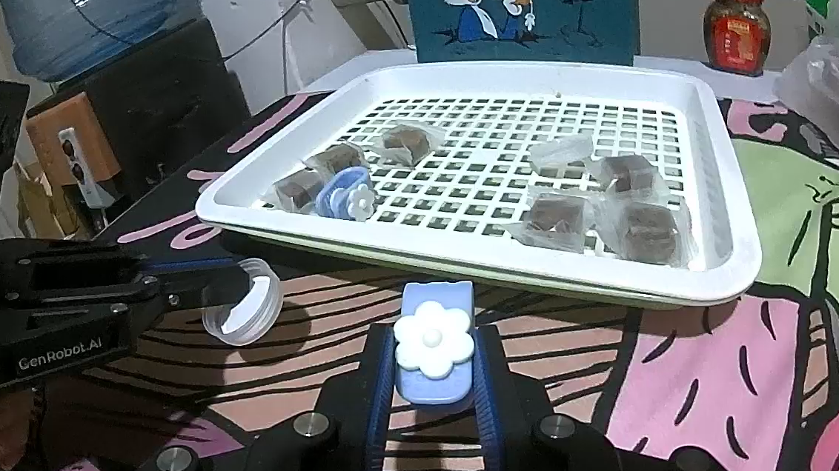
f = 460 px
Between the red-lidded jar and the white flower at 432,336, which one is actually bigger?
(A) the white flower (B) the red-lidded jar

(B)

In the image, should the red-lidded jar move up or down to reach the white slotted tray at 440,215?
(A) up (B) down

(B)

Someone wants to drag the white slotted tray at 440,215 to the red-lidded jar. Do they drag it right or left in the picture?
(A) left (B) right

(B)

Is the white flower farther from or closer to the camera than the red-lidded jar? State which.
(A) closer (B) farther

(A)

